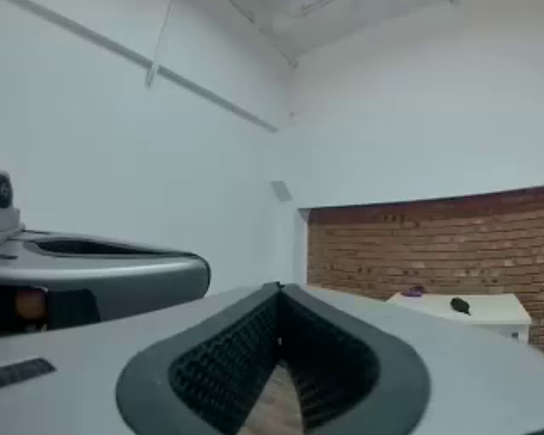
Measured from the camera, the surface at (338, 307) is 0.09 meters away.
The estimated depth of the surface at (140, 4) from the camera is 1.20 meters.
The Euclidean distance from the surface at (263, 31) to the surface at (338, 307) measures 2.67 meters.
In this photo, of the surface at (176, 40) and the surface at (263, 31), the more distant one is the surface at (263, 31).
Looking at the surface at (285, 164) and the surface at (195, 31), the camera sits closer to the surface at (195, 31).
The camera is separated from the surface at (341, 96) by 2.07 meters.
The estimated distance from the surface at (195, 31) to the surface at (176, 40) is 0.21 meters.
